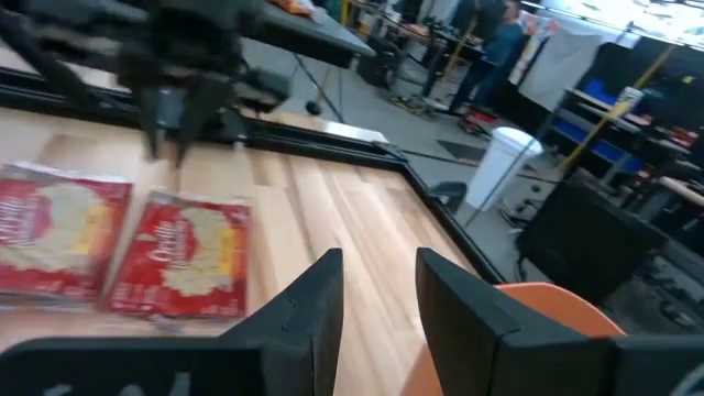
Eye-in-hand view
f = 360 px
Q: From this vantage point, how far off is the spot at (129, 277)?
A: 29.5 cm
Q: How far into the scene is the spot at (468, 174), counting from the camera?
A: 325.3 cm
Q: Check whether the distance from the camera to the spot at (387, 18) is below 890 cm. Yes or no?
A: Yes
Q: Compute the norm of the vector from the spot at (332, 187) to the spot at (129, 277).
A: 31.2 cm
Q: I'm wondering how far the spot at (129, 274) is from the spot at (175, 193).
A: 13.4 cm
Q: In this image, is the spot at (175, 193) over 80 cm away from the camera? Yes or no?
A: No
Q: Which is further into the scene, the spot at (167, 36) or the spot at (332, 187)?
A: The spot at (332, 187)
